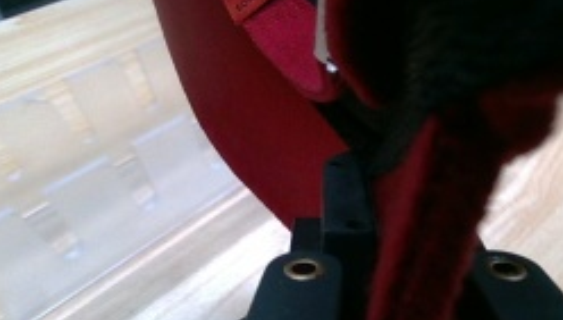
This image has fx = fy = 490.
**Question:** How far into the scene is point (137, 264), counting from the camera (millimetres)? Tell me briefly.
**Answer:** Point (137, 264) sits 251 millimetres from the camera.

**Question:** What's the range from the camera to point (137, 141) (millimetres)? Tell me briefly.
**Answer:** The depth of point (137, 141) is 217 millimetres.

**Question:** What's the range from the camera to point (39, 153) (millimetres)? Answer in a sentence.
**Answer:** The estimated depth of point (39, 153) from the camera is 261 millimetres.

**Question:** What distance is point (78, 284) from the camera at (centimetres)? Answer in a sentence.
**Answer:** Seen from the camera, point (78, 284) lies at a depth of 24.0 centimetres.

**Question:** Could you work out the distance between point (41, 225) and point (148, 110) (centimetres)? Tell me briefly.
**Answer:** Going straight from point (41, 225) to point (148, 110) covers 10.3 centimetres.

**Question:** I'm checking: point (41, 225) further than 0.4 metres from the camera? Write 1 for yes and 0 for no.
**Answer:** 0

